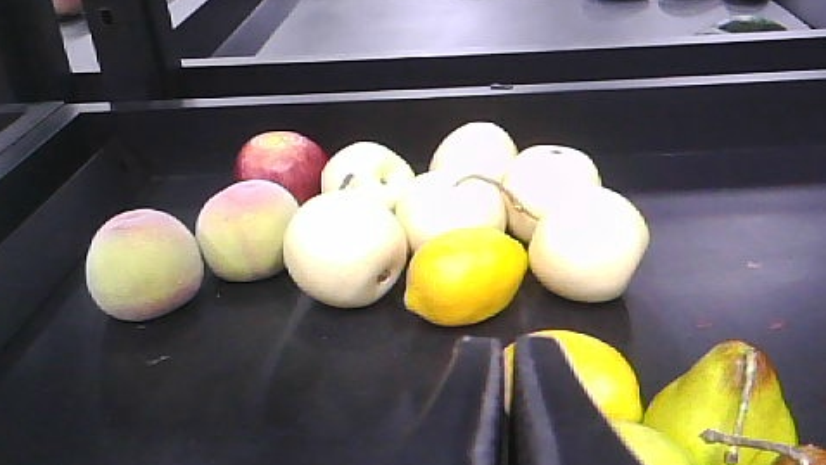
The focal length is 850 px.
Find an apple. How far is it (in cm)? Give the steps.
Location: (344, 248)
Edges: (319, 299), (370, 197)
Size in pixels = √((370 − 319)² + (299 − 197)²) = 114 px
Real size ≈ 8.0 cm
Depth = focal length × real size / size in pixels = 850 × 8.0 / 114 = 59.6 cm
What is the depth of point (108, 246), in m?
0.596
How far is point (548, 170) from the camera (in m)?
0.663
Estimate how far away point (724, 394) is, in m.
0.410
